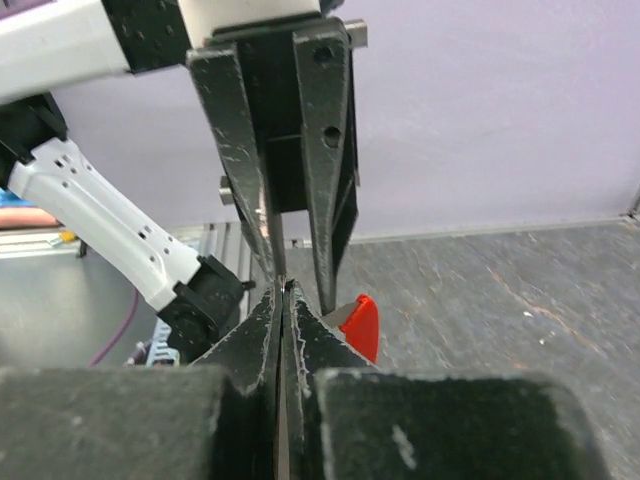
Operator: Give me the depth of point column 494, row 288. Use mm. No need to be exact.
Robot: Close to 645 millimeters.
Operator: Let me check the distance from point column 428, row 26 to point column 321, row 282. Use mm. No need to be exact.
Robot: Approximately 558 millimeters.
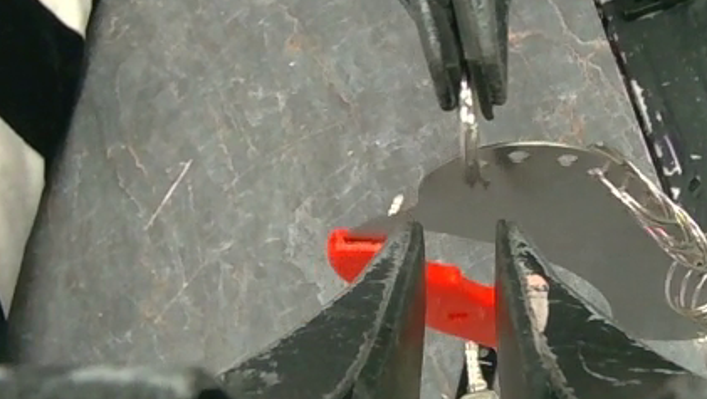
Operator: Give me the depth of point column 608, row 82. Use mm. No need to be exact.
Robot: Close to 502 millimeters.
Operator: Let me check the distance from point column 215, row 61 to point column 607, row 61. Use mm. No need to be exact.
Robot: Approximately 369 millimeters.
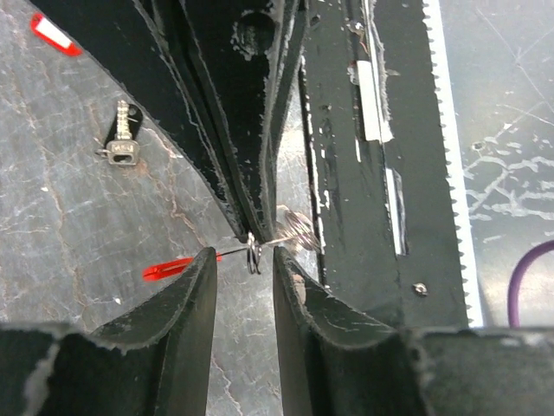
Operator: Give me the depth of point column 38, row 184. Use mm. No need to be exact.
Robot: Close to 281 millimeters.
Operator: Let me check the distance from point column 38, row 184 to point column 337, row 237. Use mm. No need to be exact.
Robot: Approximately 242 millimeters.
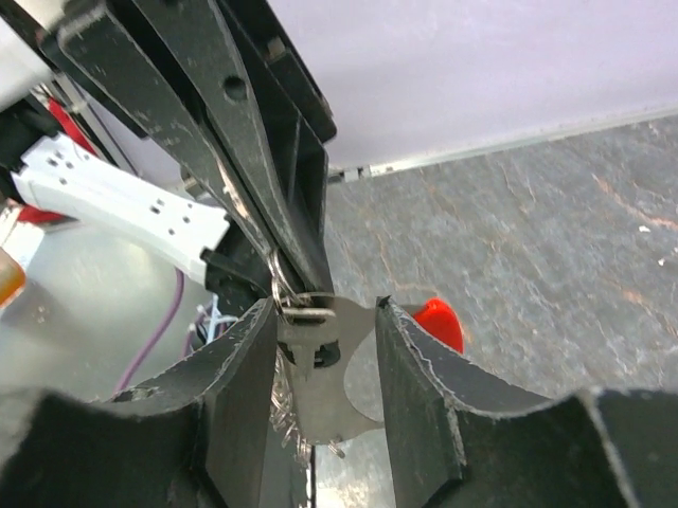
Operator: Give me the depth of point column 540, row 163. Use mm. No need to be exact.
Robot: Close to 611 millimeters.
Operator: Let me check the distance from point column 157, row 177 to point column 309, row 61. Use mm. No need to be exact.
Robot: Approximately 329 millimeters.
